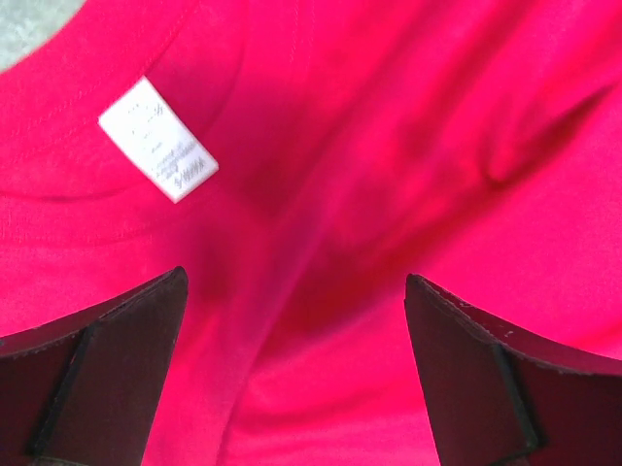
Say the depth of pixel column 158, row 174. [cm]

16.1

Say the depth of pixel column 300, row 270. [cm]

18.5

Say the depth of pixel column 134, row 127. [cm]

15.2

